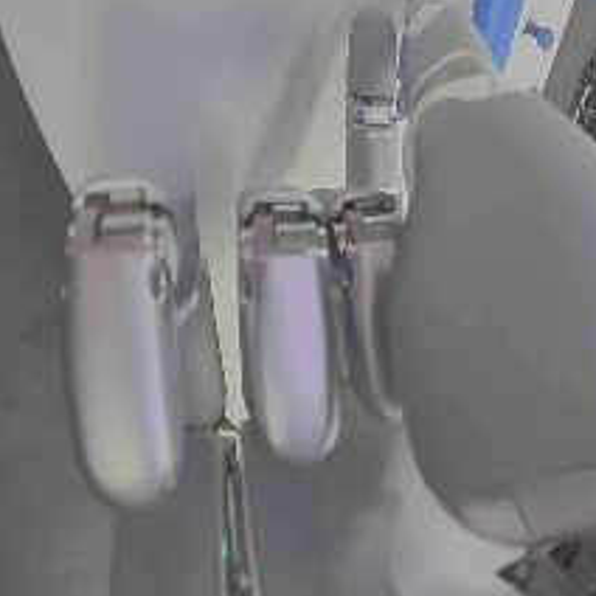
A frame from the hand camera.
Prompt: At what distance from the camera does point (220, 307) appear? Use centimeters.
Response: 16.9cm

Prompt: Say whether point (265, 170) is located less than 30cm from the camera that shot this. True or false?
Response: true

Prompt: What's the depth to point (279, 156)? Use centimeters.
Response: 13.5cm

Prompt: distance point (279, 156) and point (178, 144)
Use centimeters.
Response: 4.0cm

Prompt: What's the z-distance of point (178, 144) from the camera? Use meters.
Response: 0.108m

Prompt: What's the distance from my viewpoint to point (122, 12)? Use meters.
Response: 0.076m

